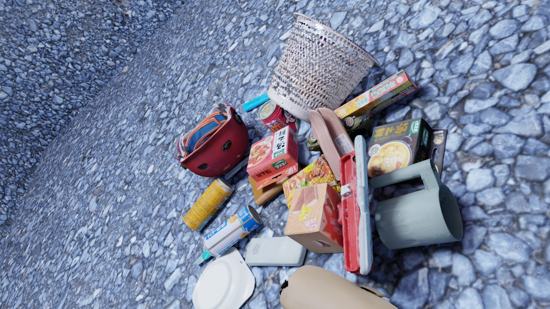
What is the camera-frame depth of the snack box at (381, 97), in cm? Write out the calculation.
Edge pixels: (340, 119), (410, 77)
True size parallel to the image plane ≈ 16.6 cm
Size in pixels = √((410 - 340)² + (119 - 77)²) = 82 px
Focal length ≈ 390 px
Distance from the camera = focal length × true size / size in pixels = 390 × 16.6 / 82 = 79.0 cm
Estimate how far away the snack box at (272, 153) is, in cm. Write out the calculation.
Edge pixels: (246, 171), (298, 143)
True size parallel to the image plane ≈ 13.4 cm
Size in pixels = √((298 - 246)² + (171 - 143)²) = 59 px
Distance from the camera = focal length × true size / size in pixels = 390 × 13.4 / 59 = 88.6 cm
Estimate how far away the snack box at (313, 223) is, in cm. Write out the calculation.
Edge pixels: (316, 184), (316, 253)
True size parallel to the image plane ≈ 12.6 cm
Size in pixels = 253 - 184 = 69 px
Distance from the camera = focal length × true size / size in pixels = 390 × 12.6 / 69 = 71.2 cm
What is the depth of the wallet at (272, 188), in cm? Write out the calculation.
Edge pixels: (248, 177), (291, 177)
True size parallel to the image plane ≈ 10.1 cm
Size in pixels = 291 - 248 = 43 px
Distance from the camera = focal length × true size / size in pixels = 390 × 10.1 / 43 = 91.6 cm
